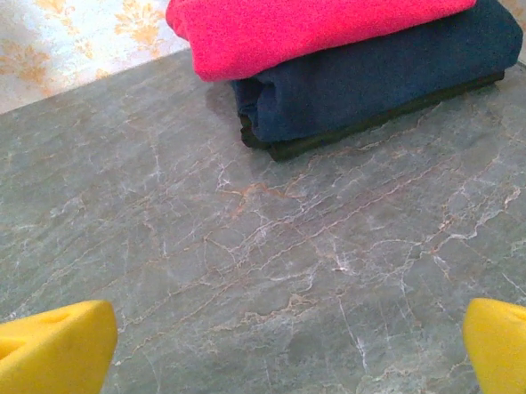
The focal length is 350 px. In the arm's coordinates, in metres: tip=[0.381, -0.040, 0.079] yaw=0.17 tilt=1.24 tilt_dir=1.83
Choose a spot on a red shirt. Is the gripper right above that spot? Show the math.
Red shirt: at (311, 11)
Going straight down, the gripper lands at: (329, 384)
Offset right in the picture ≈ 0.017 m, ignoring height (the point only appears left of the landing spot because of the viewpoint)
Offset up in the picture ≈ 0.153 m
Picture right, in the arm's axes = (cos(yaw), sin(yaw)) = (cos(0.17), sin(0.17)) = (0.986, 0.169)
Picture up, in the arm's axes = (-sin(yaw), cos(yaw)) = (-0.169, 0.986)
Move = offset right * picture right + offset up * picture up = 0.017 * (0.986, 0.169) + 0.153 * (-0.169, 0.986) = (-0.009, 0.154) m
Goal = tip + move = (0.381, -0.040) + (-0.009, 0.154) = (0.372, 0.114) m
Length of the move = sqrt((-0.009)^2 + 0.154^2) = 0.154 m
Lined up (within 0.02 m)? 0.154 >= 0.02, so no
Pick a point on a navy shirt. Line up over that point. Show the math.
Navy shirt: at (383, 73)
Going straight down, the gripper lands at: (329, 384)
Offset right in the picture ≈ 0.050 m
Offset up in the picture ≈ 0.146 m
Picture right, in the arm's axes = (cos(yaw), sin(yaw)) = (cos(0.17), sin(0.17)) = (0.986, 0.169)
Picture up, in the arm's axes = (-sin(yaw), cos(yaw)) = (-0.169, 0.986)
Move = offset right * picture right + offset up * picture up = 0.050 * (0.986, 0.169) + 0.146 * (-0.169, 0.986) = (0.025, 0.152) m
Goal = tip + move = (0.381, -0.040) + (0.025, 0.152) = (0.406, 0.112) m
Length of the move = sqrt(0.025^2 + 0.152^2) = 0.154 m
Lined up before the move (within 0.02 m)? 0.154 >= 0.02, so no
